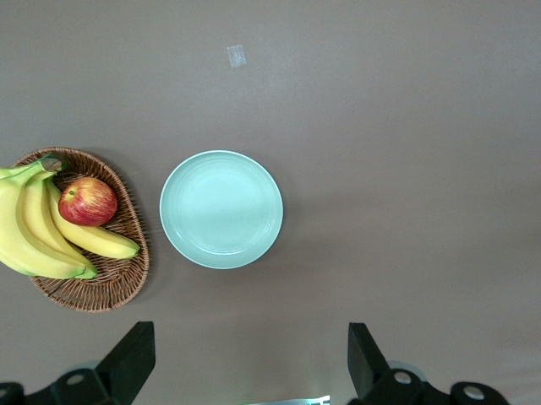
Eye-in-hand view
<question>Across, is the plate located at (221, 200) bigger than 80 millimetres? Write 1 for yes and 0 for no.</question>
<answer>1</answer>
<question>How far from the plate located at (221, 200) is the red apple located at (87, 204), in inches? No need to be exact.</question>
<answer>Looks like 8 inches.</answer>
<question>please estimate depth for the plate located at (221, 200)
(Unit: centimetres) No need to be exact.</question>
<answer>It's 55 centimetres away.</answer>
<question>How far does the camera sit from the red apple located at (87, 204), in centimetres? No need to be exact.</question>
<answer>The red apple located at (87, 204) sits about 47 centimetres away.</answer>
